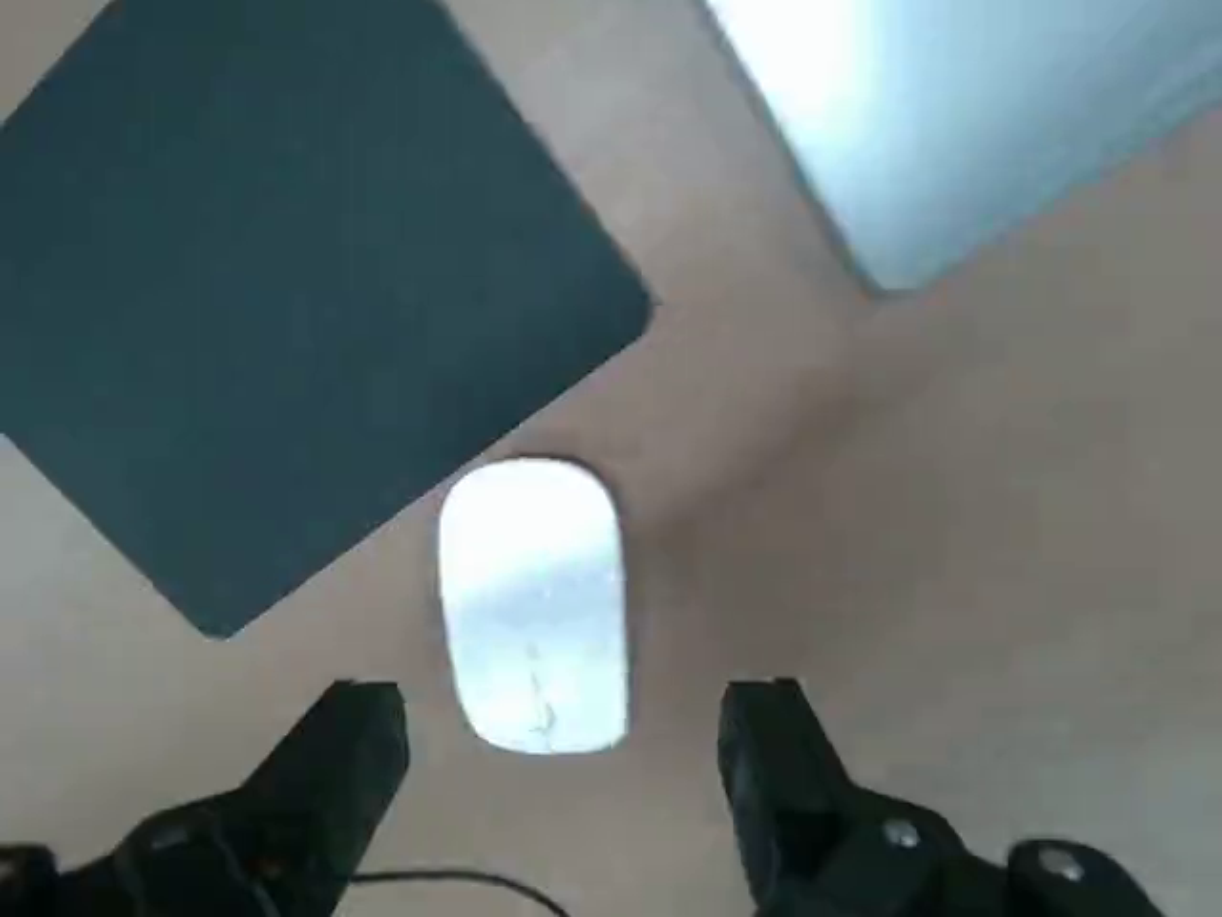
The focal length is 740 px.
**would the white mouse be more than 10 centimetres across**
no

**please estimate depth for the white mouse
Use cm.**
23.2

